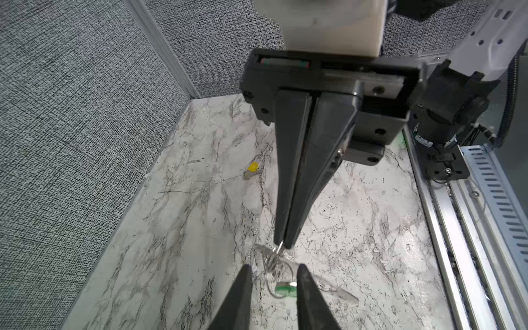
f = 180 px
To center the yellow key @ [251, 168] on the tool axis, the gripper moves 4.7 centimetres to the left and 12.5 centimetres down.
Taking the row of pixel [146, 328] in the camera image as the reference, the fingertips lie above it.
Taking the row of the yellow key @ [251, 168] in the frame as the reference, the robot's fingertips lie below it.
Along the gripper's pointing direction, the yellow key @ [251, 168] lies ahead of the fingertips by 37.0 centimetres.
